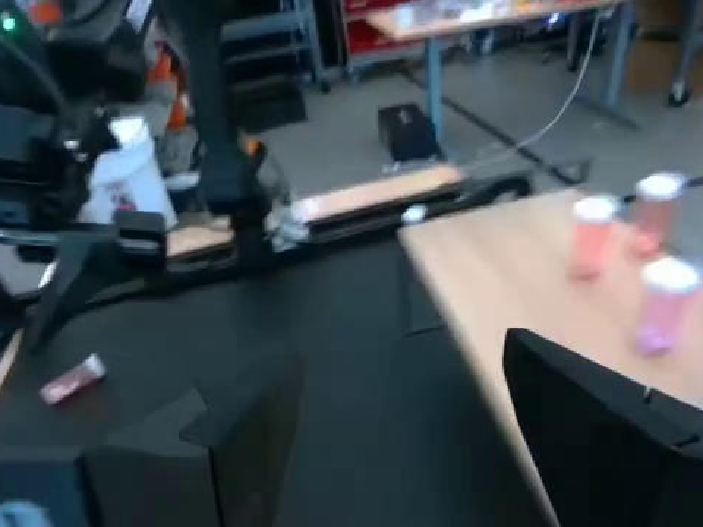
Question: 7 cm forward along the gripper axis — would that still leave it short of the white cap located at <668, 273>? (yes/no)
Answer: yes

Question: left or right of the gripper, the white cap located at <668, 273>?
Answer: right

